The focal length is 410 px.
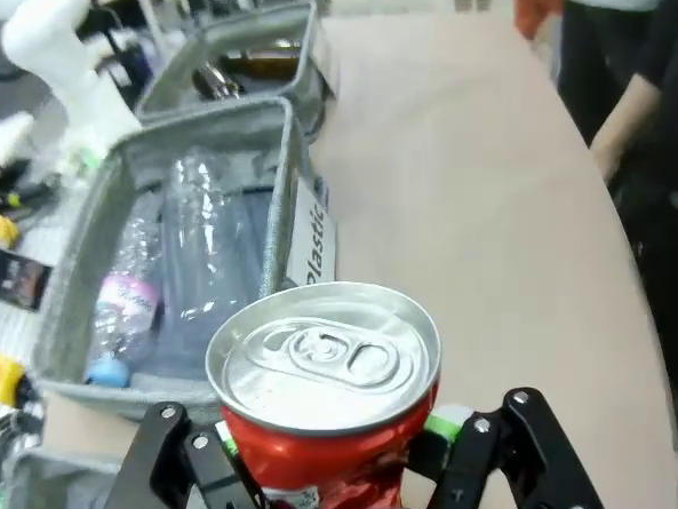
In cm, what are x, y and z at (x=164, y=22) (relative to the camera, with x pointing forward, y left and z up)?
(206.2, 104.2, 140.0)

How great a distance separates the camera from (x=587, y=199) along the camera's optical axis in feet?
1.27

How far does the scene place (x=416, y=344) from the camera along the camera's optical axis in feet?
0.42

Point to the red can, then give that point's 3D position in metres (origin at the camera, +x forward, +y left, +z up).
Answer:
[327,386], at (0.113, 0.003, -0.037)

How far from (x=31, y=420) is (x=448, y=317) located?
566mm

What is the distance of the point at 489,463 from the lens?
9.2cm

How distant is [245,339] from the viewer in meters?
0.14

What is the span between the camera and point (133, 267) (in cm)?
36.2

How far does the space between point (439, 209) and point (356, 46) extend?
39.9cm

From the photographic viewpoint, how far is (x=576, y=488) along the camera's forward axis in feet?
0.25

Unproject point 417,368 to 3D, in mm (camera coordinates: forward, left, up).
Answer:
(118, -23, -34)

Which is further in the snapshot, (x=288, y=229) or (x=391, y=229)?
(x=391, y=229)

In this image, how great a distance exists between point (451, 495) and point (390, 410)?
2.9 cm

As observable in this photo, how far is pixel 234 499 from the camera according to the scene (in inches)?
3.25

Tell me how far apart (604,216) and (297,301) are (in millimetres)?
374

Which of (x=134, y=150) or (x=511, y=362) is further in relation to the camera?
(x=134, y=150)

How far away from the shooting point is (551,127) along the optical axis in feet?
1.51

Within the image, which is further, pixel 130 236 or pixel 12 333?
pixel 12 333
